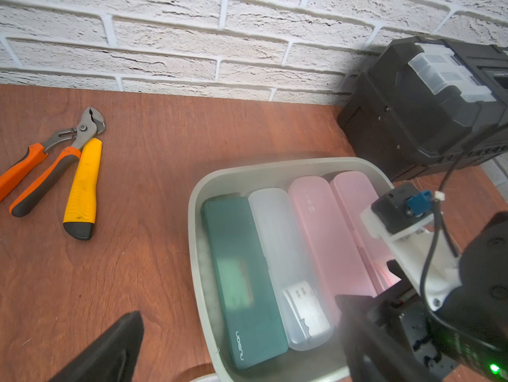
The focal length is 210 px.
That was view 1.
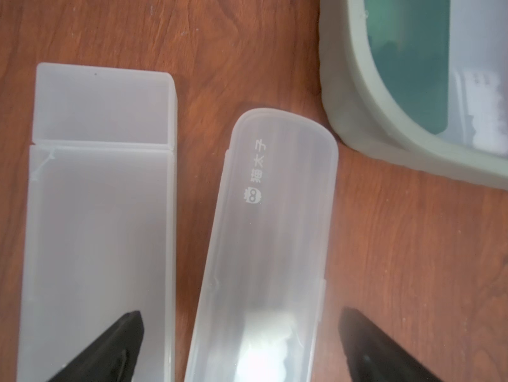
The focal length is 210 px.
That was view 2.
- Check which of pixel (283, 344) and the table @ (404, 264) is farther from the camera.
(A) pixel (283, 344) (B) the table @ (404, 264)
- B
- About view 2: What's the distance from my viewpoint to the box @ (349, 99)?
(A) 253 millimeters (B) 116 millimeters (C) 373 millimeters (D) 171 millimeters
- B
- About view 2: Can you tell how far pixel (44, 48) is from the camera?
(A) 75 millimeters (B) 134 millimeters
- B
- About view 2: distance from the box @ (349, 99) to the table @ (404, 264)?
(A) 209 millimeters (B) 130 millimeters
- B
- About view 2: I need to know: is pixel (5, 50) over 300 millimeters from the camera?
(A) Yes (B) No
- B
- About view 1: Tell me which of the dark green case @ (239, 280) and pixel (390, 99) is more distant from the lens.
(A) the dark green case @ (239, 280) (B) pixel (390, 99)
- B
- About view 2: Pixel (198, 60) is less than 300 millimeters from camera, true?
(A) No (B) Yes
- B
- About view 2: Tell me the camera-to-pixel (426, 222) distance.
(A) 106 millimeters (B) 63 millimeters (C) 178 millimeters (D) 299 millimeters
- C
